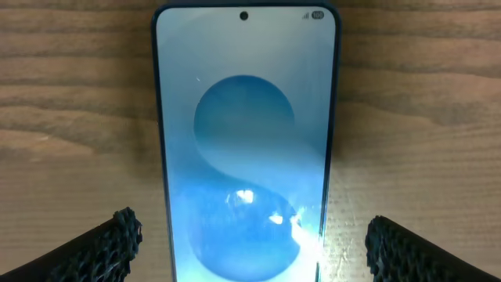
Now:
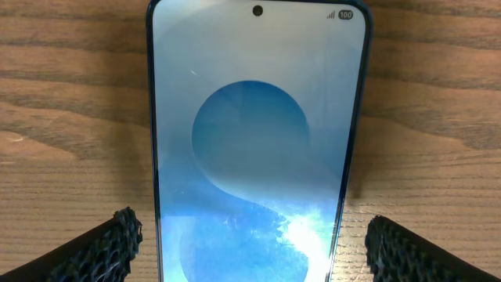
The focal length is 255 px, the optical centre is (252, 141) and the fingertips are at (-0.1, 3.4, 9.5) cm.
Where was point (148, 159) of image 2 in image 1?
[157, 149]
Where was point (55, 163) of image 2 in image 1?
[76, 158]
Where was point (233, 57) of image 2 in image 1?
[226, 56]
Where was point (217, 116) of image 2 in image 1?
[215, 108]
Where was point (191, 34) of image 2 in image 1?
[189, 38]
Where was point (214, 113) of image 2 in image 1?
[213, 105]
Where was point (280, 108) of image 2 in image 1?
[269, 99]
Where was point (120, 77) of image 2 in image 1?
[130, 79]
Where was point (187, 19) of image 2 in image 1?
[186, 27]
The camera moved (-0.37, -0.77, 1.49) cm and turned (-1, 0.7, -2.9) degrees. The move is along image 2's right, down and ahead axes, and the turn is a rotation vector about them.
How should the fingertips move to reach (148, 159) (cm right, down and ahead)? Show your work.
Same point in image 1: (157, 149)
Lens distortion: small
Without the rotation = (157, 149) rotated by (1, -0.7, 2.9) degrees = (153, 140)
Disparity in y = 140 - 159 = -19 px
Pixels from centre = 140 - 141 = -1 px
Depth = (focal length * move down - pixels from centre * move ahead) / disparity = (255 * (-0.77) - (-1) * 1.49) / (-19) = (-196.35 - (-1.49)) / (-19) = -194.86 / (-19) = 10.3 cm
Right of the camera = (x - centre x) * depth / focal length = (148 - 252) * 10.3 / 255 = -4.2 cm
Down from the camera = (y - centre y) * depth / focal length = (159 - 141) * 10.3 / 255 = 0.7 cm
From the fingertips = (right, down, depth) - fingertips = (-4.2, 0.7, 10.3) - (-0.1, 3.4, 9.5) = (-4.1, -2.7, 0.8) cm
Is that point where the fingertips would close? no
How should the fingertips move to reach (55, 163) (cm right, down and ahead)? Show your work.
Same point in image 1: (76, 158)
Lens distortion: small
Without the rotation = (76, 158) rotated by (1, -0.7, 2.9) degrees = (71, 145)
Disparity in y = 145 - 163 = -18 px
Pixels from centre = 145 - 141 = 4 px
Depth = (focal length * move down - pixels from centre * move ahead) / disparity = (255 * (-0.77) - 4 * 1.49) / (-18) = (-196.35 - 5.96) / (-18) = -202.31 / (-18) = 11.2 cm
Right of the camera ~ -8.8 cm
Down from the camera ~ 1.0 cm
From the fingertips = (right, down, depth) - fingertips = (-8.8, 1.0, 11.2) - (-0.1, 3.4, 9.5) = (-8.7, -2.4, 1.7) cm
Is that point where the fingertips would close? no
